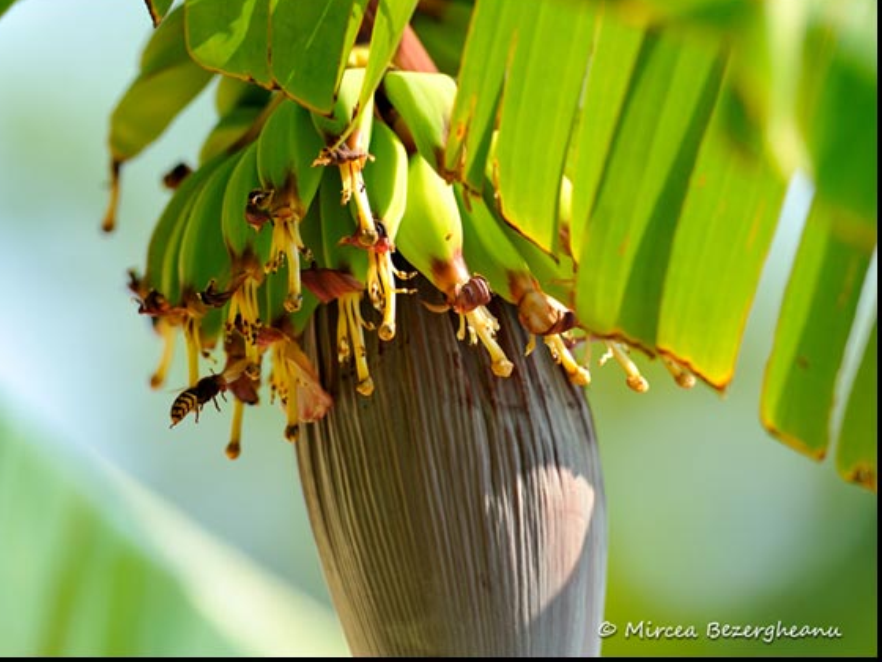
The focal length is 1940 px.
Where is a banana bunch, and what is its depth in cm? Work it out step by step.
Pixel: (334, 246)
Opposite edges: (150, 256), (566, 208)
Size in pixels = √((566 - 150)² + (256 - 208)²) = 419 px
True size ≈ 13.5 cm
Depth = focal length · true size / size in pixels = 1940 · 13.5 / 419 = 62.5 cm
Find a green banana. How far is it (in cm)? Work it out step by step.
Pixel: (244, 254)
Opposite edges: (241, 150), (251, 374)
Size in pixels = √((251 - 241)² + (374 - 150)²) = 224 px
True size ≈ 7.2 cm
Depth = focal length · true size / size in pixels = 1940 · 7.2 / 224 = 62.4 cm
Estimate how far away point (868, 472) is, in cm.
50.0
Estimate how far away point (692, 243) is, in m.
0.51
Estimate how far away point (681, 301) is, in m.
0.51
